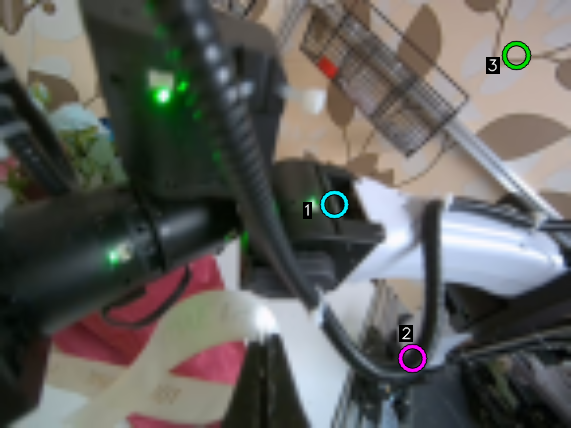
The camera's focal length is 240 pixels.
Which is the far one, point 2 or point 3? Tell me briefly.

Farther: point 3

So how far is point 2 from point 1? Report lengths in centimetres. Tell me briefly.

It's about 9.1 cm.

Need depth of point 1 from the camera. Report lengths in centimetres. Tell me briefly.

The depth is 14.6 cm.

